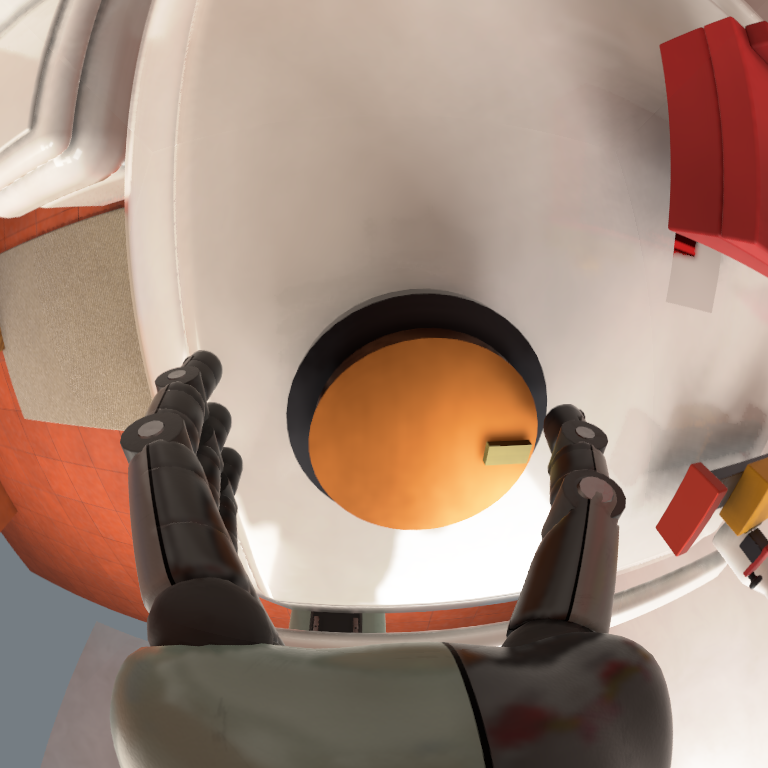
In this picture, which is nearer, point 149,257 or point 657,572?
point 149,257

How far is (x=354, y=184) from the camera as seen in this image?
156 millimetres

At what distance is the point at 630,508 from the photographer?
0.27 meters

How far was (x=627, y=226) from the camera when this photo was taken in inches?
6.45

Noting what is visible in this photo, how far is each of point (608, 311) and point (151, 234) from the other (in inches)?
12.02

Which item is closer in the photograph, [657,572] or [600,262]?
[600,262]

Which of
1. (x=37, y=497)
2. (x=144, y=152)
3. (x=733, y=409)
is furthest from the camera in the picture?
(x=37, y=497)

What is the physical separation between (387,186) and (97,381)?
1.58 meters

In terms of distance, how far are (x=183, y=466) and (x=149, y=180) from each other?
213 millimetres

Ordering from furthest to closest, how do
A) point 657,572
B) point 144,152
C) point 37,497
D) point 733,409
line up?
point 37,497 > point 657,572 > point 733,409 > point 144,152

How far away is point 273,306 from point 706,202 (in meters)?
0.23

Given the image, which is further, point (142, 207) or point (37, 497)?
point (37, 497)

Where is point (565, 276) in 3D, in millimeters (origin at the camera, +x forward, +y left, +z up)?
(179, -108, 64)

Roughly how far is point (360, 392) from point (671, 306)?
0.24 metres

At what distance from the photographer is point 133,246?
0.619 feet

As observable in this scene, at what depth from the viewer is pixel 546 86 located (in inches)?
5.07

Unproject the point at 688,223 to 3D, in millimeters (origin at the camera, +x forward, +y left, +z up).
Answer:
(109, -151, 80)

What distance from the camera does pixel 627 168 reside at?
14.7cm

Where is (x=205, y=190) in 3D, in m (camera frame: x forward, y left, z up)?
(0.151, 0.099, 0.107)

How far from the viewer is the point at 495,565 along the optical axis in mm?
289

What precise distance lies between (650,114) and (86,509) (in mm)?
2671

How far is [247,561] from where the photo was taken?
0.953ft

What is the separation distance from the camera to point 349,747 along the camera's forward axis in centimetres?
1.7
